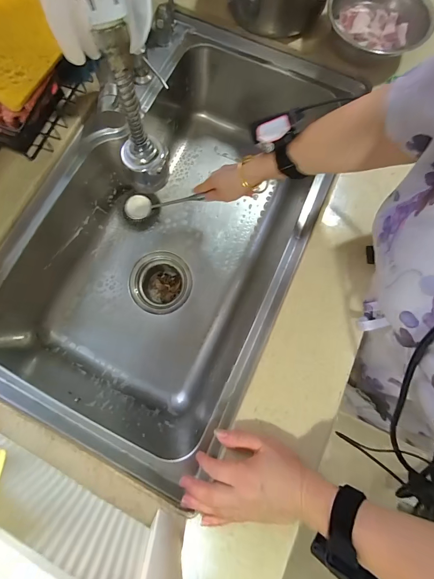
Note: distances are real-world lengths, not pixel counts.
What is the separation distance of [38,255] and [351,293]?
583 mm

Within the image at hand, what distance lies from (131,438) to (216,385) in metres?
0.21

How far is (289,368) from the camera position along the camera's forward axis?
43.5cm

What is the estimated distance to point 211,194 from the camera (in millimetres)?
531

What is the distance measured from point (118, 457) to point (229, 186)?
41.7 cm

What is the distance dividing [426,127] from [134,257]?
21.86 inches

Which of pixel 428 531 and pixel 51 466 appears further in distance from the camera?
pixel 51 466

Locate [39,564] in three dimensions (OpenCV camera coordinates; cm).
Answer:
(-12.6, 18.7, 23.0)

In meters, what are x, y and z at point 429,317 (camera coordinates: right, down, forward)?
(0.151, 0.016, 0.241)

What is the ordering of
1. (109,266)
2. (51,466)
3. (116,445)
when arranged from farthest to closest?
(109,266) > (116,445) > (51,466)

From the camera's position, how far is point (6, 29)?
0.21 metres

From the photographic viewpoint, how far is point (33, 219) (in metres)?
0.48

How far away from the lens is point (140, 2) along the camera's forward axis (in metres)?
0.20

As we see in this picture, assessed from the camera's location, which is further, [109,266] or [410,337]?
[109,266]

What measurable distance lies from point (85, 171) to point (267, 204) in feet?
1.35

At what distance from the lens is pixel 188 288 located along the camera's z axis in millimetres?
675

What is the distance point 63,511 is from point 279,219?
58.3cm

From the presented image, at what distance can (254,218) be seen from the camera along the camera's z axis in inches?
28.11

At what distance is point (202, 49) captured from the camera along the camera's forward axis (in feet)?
1.78

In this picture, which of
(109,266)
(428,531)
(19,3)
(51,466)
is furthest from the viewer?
(109,266)

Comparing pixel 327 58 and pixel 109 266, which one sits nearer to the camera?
pixel 327 58

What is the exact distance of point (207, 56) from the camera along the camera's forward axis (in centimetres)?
55.4

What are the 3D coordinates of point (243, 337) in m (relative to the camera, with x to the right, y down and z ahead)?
(0.050, 0.091, 0.667)
